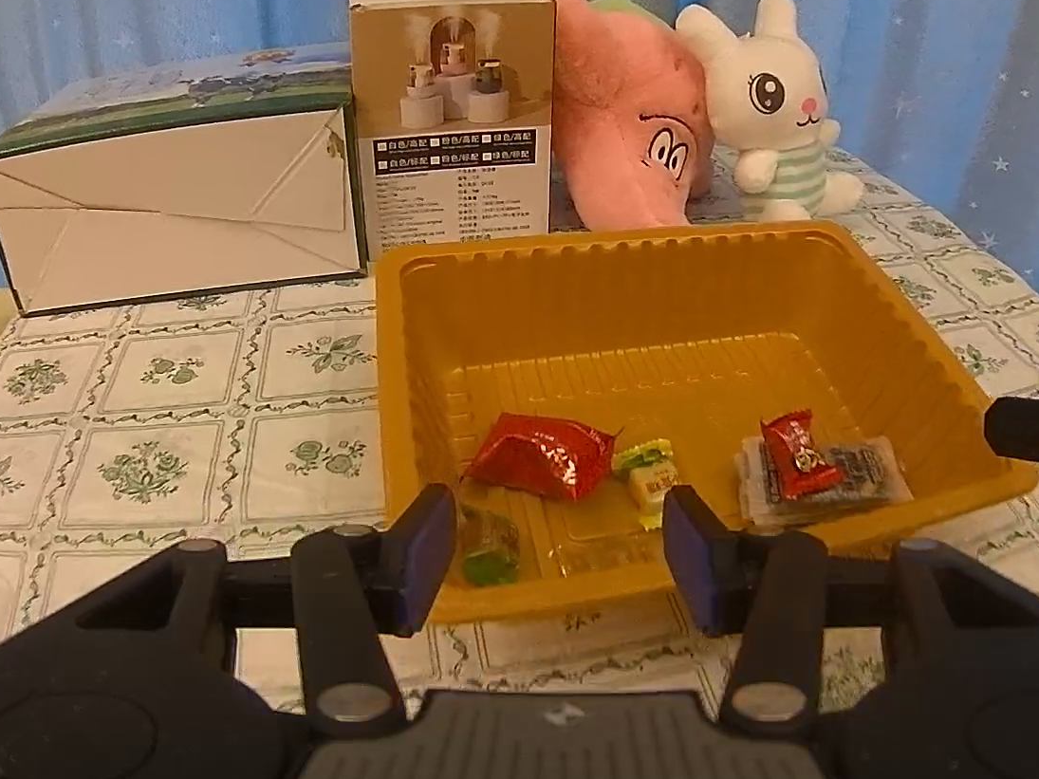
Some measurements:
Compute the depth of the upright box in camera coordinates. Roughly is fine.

About 19 in

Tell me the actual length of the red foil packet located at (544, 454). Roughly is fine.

About 2 in

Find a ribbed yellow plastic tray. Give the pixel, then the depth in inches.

(677, 288), 16 in

